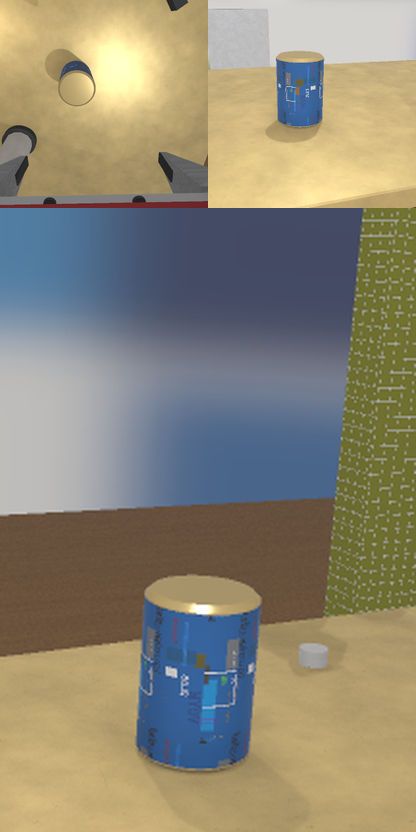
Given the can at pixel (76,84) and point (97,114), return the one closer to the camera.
The can at pixel (76,84).
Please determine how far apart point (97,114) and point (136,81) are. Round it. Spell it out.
Five inches.
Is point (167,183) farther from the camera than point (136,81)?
Yes.
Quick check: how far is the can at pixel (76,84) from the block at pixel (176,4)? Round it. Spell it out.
Eleven inches.
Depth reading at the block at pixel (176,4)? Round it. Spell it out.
Sixteen inches.
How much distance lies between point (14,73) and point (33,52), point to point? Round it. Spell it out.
Three inches.
